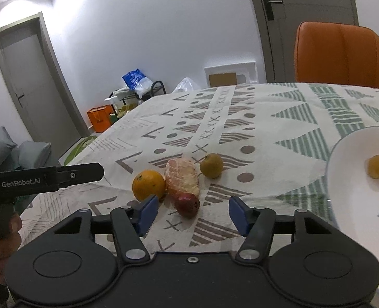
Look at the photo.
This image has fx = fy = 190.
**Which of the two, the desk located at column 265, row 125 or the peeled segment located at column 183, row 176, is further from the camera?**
The desk

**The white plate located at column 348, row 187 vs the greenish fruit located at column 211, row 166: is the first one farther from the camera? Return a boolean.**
False

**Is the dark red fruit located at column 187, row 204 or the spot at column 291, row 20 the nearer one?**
The dark red fruit located at column 187, row 204

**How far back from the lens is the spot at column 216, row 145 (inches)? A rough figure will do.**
About 10in

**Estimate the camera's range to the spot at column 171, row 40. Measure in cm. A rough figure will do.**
About 156cm

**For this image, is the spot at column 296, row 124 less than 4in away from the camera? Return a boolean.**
False

